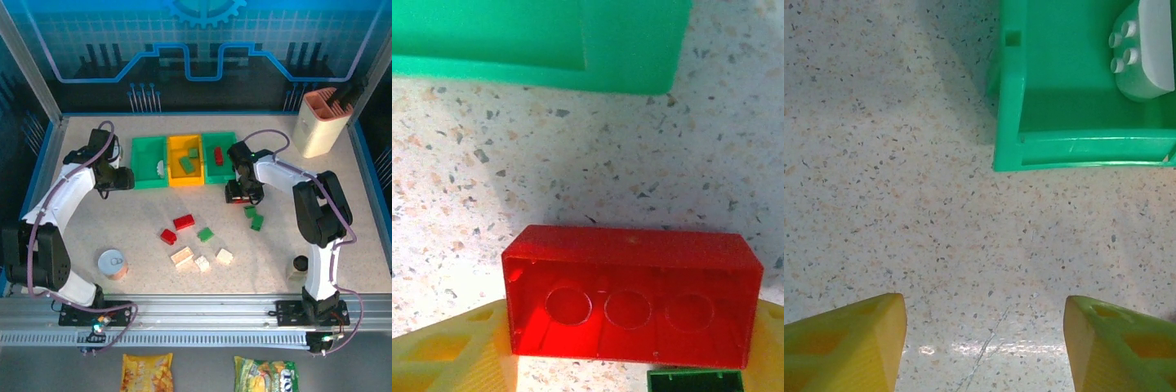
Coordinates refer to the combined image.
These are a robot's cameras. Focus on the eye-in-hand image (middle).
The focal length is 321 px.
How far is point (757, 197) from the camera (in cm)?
9.5
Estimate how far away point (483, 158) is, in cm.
9.6
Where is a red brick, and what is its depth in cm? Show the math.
Pixel: (632, 295)
Edges: (506, 287), (756, 303)
Size in the image = √((756 - 506)² + (303 - 287)²) = 251 px
True size ≈ 6.2 cm
Depth = focal length · true size / size in the image = 321 · 6.2 / 251 = 7.9 cm
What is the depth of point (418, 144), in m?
0.096
